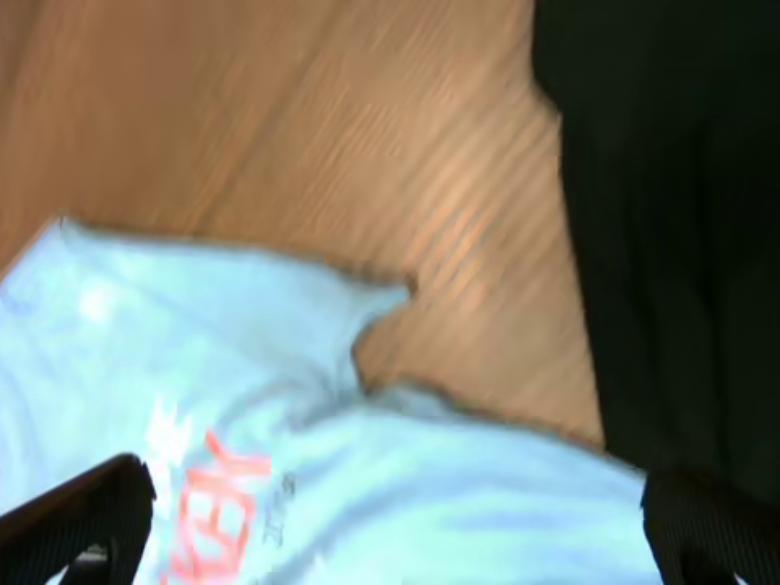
Find a black garment and give the pixel.
Answer:
[727, 212]
